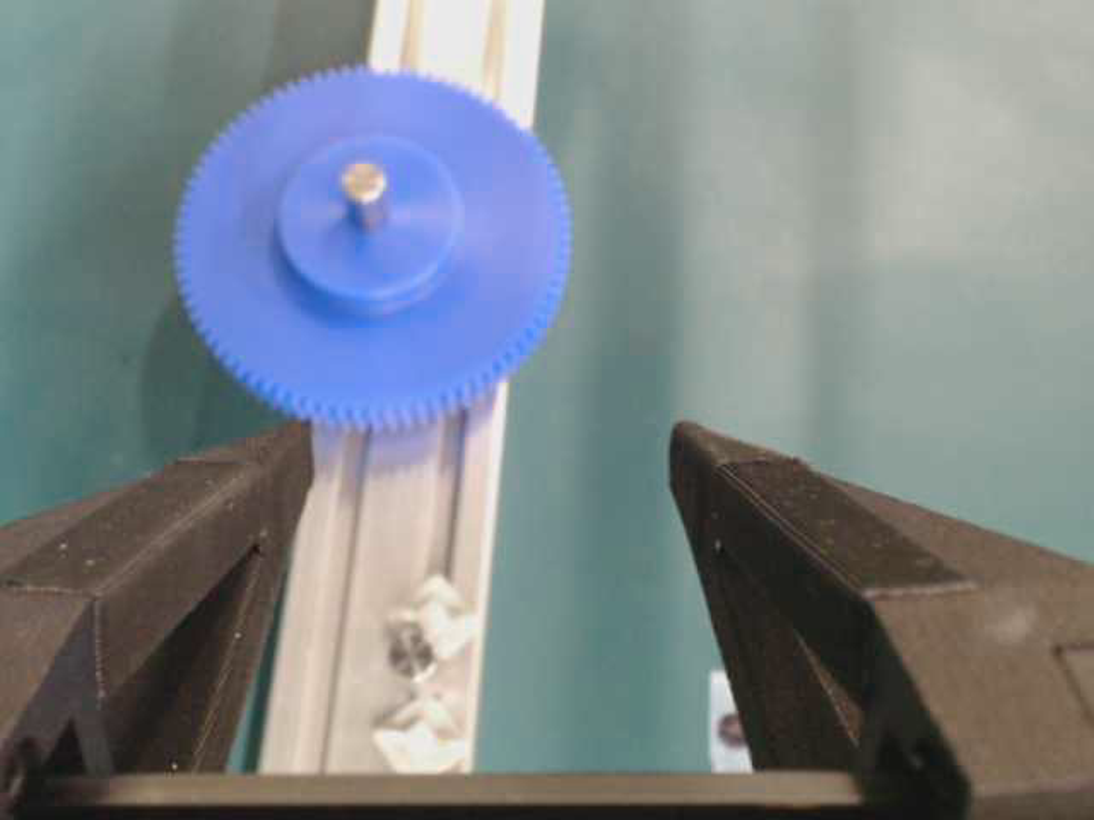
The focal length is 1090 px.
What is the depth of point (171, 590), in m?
0.111
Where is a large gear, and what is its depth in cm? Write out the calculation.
Pixel: (378, 311)
Endpoints: (179, 222), (565, 277)
Size in the image = sqrt((565 - 179)**2 + (277 - 222)**2) = 390 px
True size ~ 12.6 cm
Depth = focal length * true size / size in the image = 1090 * 12.6 / 390 = 35.2 cm
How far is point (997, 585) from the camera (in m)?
0.096
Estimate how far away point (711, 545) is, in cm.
14.7
